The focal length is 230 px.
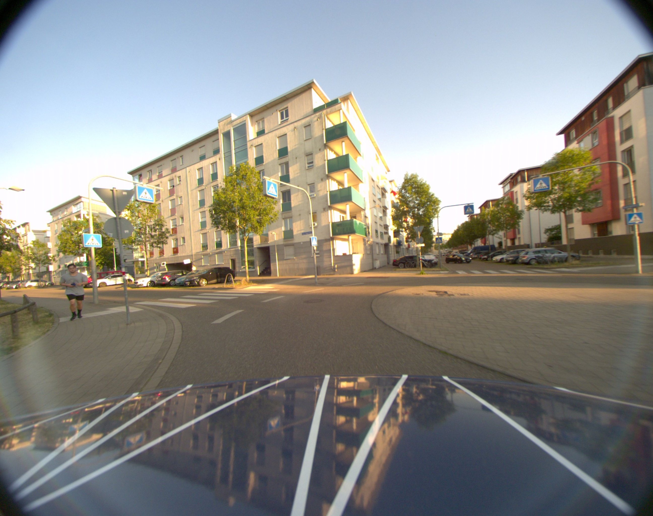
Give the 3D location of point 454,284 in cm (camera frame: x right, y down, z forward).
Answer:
(648, 121, 1168)

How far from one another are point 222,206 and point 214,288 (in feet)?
19.5

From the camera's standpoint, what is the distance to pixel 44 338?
5.89 meters

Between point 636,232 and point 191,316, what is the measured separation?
31.2m

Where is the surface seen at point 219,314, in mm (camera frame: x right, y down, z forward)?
(-3625, 1800, 7647)

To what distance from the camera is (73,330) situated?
655cm

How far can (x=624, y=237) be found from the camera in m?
19.2

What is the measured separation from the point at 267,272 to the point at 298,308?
1856 centimetres

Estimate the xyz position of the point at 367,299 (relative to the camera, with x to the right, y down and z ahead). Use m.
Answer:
(1.46, 1.44, 8.51)

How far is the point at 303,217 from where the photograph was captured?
22.4 meters

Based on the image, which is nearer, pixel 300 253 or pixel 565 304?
pixel 565 304

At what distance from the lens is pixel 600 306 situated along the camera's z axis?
19.7 ft

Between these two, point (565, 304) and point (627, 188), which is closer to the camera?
point (565, 304)

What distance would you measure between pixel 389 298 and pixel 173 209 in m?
35.4

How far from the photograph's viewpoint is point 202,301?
1079 cm

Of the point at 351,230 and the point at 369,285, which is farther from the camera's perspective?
the point at 351,230

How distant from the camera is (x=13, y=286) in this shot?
4409cm

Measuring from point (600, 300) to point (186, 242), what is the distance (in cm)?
3708

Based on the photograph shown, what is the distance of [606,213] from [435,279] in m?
19.1

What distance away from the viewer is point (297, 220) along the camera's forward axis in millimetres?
22788

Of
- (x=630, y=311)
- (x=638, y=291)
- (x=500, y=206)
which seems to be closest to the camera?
(x=630, y=311)

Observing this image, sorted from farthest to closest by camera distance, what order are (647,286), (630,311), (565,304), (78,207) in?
(78,207), (647,286), (565,304), (630,311)

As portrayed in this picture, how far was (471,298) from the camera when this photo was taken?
7.85m
